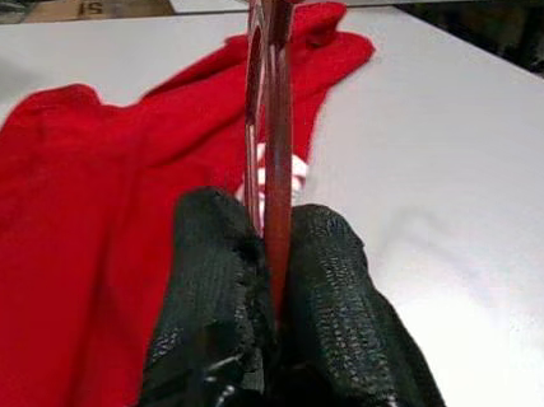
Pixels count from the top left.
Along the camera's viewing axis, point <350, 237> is 8 centimetres out.
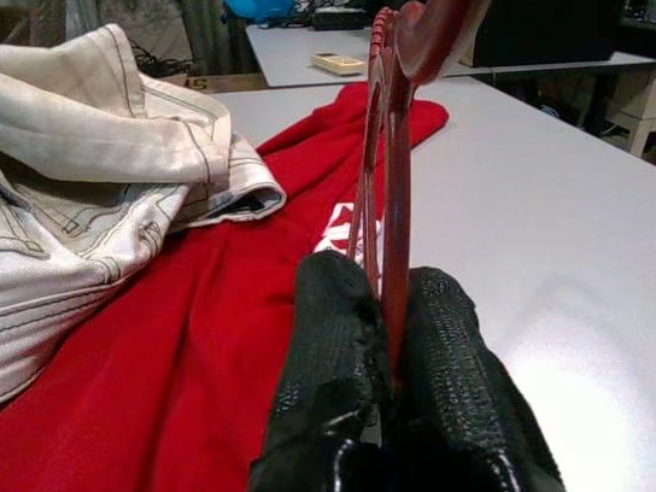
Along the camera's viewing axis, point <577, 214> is 37 centimetres out.
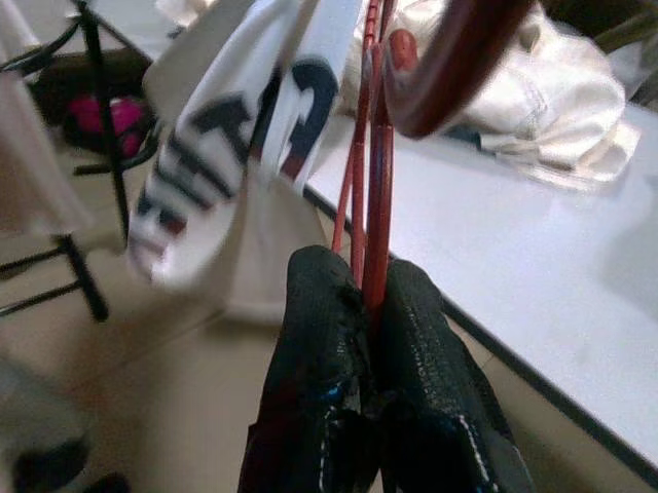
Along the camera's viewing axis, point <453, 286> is 32 centimetres out.
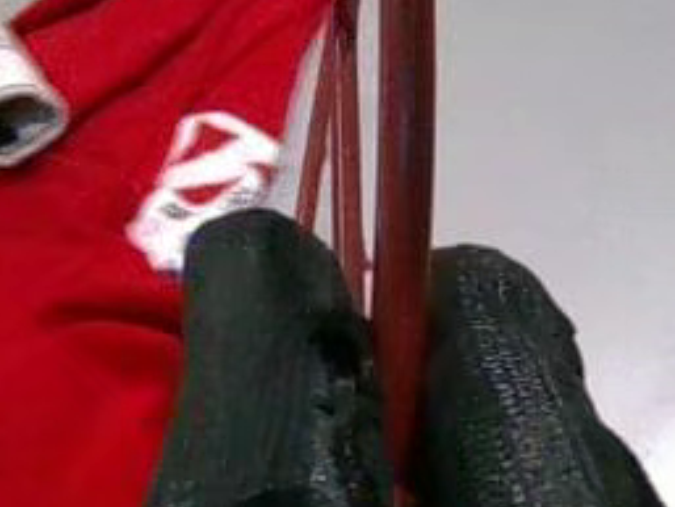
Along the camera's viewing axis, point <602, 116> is 38 centimetres out.
